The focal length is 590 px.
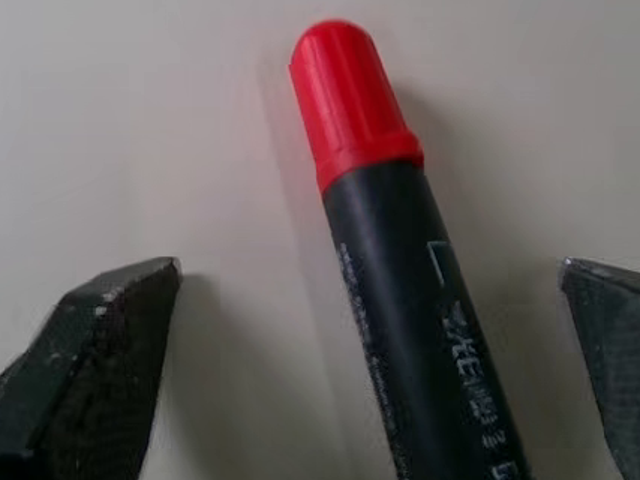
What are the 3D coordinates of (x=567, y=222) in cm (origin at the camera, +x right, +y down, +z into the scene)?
(4.5, -0.3, 10.9)

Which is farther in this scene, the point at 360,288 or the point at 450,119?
the point at 450,119

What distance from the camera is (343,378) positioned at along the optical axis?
96mm

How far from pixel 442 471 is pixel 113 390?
0.144 ft

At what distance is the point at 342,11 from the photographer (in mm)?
127

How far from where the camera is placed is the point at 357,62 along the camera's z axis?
10.7 cm

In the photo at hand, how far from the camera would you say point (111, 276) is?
8.8cm

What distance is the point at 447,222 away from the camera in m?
0.11

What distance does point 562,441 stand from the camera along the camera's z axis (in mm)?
95

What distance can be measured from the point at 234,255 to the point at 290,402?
0.089 feet

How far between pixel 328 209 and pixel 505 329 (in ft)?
0.12

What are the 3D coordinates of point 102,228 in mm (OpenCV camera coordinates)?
(-39, -2, 107)

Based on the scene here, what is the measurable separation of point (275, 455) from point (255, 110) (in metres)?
0.06

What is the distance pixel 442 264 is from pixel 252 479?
0.04 meters

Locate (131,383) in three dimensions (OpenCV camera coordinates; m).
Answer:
(-0.024, 0.019, 0.077)

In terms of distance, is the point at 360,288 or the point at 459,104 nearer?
the point at 360,288

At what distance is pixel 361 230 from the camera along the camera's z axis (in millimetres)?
95

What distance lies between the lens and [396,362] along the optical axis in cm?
8.6

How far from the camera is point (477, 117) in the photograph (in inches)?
4.62

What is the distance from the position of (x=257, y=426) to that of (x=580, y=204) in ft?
0.23
